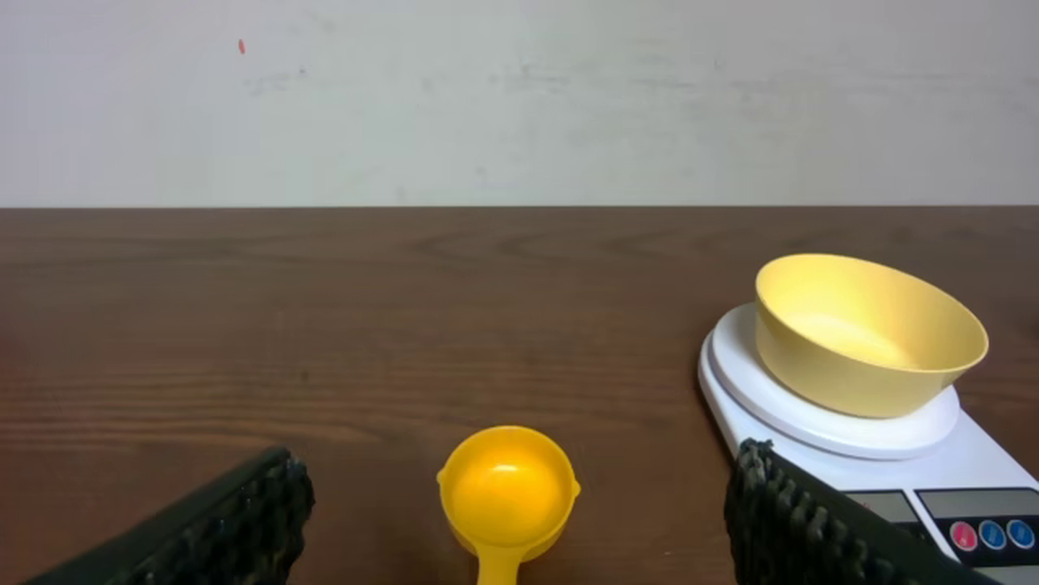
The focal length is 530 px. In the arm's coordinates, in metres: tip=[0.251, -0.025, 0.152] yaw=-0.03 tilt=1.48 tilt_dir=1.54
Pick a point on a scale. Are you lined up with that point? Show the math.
Scale: pixel (918, 463)
Where the gripper would land if lowered vertically: below the image
Error right in the image ~ 0.217 m
Error up in the image ~ 0.129 m
Image right, in the arm's axes = (cos(yaw), sin(yaw)) = (cos(-0.03), sin(-0.03)) = (1.000, -0.030)
Image up, in the arm's axes = (-sin(yaw), cos(yaw)) = (0.030, 1.000)
Move = error right * image right + error up * image up = 0.217 * (1.000, -0.030) + 0.129 * (0.030, 1.000) = (0.221, 0.122) m
Target = tip + move = (0.251, -0.025) + (0.221, 0.122) = (0.472, 0.097) m
Length of the move = sqrt(0.221**2 + 0.122**2) = 0.252 m
Lined up (within 0.02 m)? 0.252 >= 0.02, so no
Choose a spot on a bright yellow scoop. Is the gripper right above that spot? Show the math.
Bright yellow scoop: pixel (510, 488)
Where the gripper would land if lowered vertically: below the image
Error right in the image ~ 0.000 m
Error up in the image ~ 0.116 m
Image right, in the arm's axes = (cos(yaw), sin(yaw)) = (cos(-0.03), sin(-0.03)) = (1.000, -0.030)
Image up, in the arm's axes = (-sin(yaw), cos(yaw)) = (0.030, 1.000)
Move = error right * image right + error up * image up = 0.000 * (1.000, -0.030) + 0.116 * (0.030, 1.000) = (0.003, 0.116) m
Target = tip + move = (0.251, -0.025) + (0.003, 0.116) = (0.254, 0.091) m
Length of the move = sqrt(0.003**2 + 0.116**2) = 0.116 m
Lined up (within 0.02 m)? 0.116 >= 0.02, so no
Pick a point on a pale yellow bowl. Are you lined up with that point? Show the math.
Pale yellow bowl: pixel (870, 340)
Where the gripper would land if lowered vertically: below the image
Error right in the image ~ 0.230 m
Error up in the image ~ 0.211 m
Image right, in the arm's axes = (cos(yaw), sin(yaw)) = (cos(-0.03), sin(-0.03)) = (1.000, -0.030)
Image up, in the arm's axes = (-sin(yaw), cos(yaw)) = (0.030, 1.000)
Move = error right * image right + error up * image up = 0.230 * (1.000, -0.030) + 0.211 * (0.030, 1.000) = (0.236, 0.204) m
Target = tip + move = (0.251, -0.025) + (0.236, 0.204) = (0.487, 0.179) m
Length of the move = sqrt(0.236**2 + 0.204**2) = 0.312 m
Lined up (within 0.02 m)? 0.312 >= 0.02, so no
